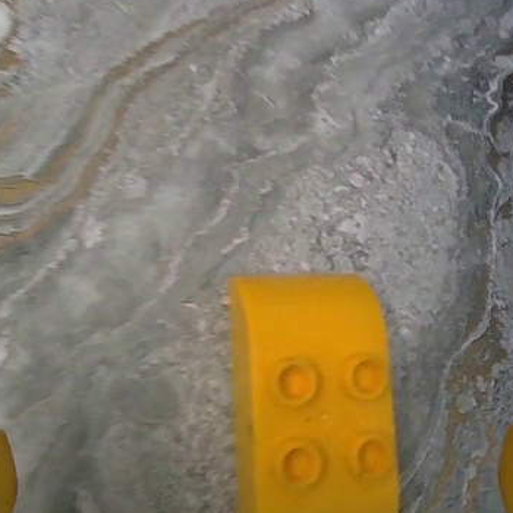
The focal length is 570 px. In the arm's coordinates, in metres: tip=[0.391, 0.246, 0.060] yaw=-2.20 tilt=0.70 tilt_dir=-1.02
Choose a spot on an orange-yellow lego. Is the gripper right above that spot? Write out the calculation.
Orange-yellow lego: pixel (314, 406)
Going straight down, the gripper lands at: (205, 427)
Error right in the picture ≈ 0.019 m
Error up in the picture ≈ 0.006 m
Picture right, in the arm's axes = (cos(yaw), sin(yaw)) = (cos(-2.20), sin(-2.20)) = (-0.589, -0.808)
Picture up, in the arm's axes = (-sin(yaw), cos(yaw)) = (0.808, -0.589)
Move = error right × picture right + error up × picture up = 0.019 × (-0.589, -0.808) + 0.006 × (0.808, -0.589) = (-0.006, -0.019) m
Target = tip + move = (0.391, 0.246) + (-0.006, -0.019) = (0.385, 0.227) m
Distance to move = √((-0.006)² + (-0.019)²) = 0.01992 m
Lined up (within 0.02 m)? 0.01992 < 0.02, so yes
